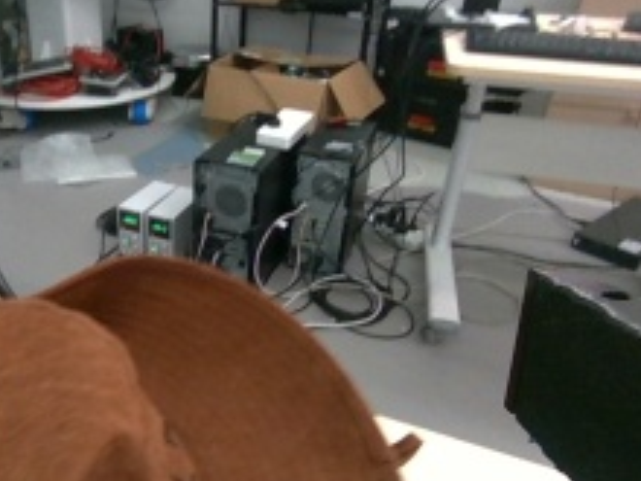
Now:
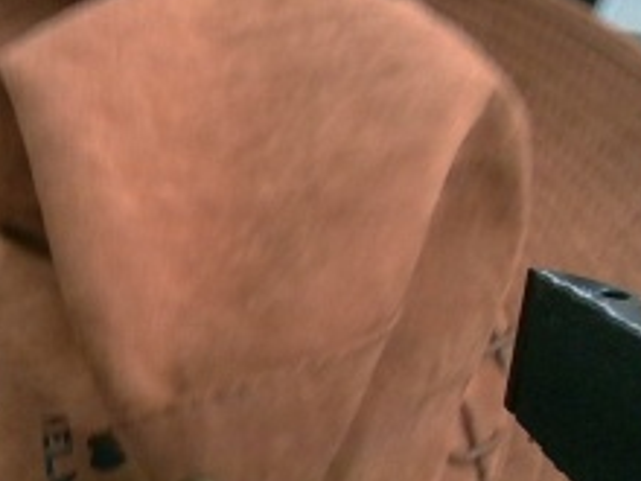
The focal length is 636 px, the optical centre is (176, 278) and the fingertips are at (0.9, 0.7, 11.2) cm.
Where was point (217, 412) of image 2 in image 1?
out of view
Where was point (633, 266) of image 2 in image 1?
out of view
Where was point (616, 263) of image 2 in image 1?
out of view
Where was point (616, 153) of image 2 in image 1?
[291, 399]
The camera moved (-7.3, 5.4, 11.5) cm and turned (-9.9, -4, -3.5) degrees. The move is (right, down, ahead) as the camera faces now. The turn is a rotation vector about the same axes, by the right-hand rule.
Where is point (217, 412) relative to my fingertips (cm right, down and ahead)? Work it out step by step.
Same point in image 1: out of view, so can't triangulate
Depth ≈ 9.9 cm
Right of the camera = (x − centre x) × depth / focal length = (217 − 176) × 9.9 / 636 = 0.6 cm
Down from the camera = (y − centre y) × depth / focal length = (412 − 278) × 9.9 / 636 = 2.1 cm
Offset = (right, down, depth) − fingertips = (0.6, 2.1, 9.9) − (0.9, 0.7, 11.2) = (-0.3, 1.4, -1.3) cm
Is that point where the fingertips would close? yes
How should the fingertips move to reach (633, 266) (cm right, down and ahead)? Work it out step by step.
Same point in image 1: out of view, so can't triangulate
Depth ≈ 20.3 cm
Right of the camera ≈ 14.8 cm
Down from the camera ≈ -0.4 cm
Offset = (right, down, depth) − fingertips = (14.8, -0.4, 20.3) − (0.9, 0.7, 11.2) = (13.9, -1.1, 9.1) cm
Is that point where the fingertips would close? no
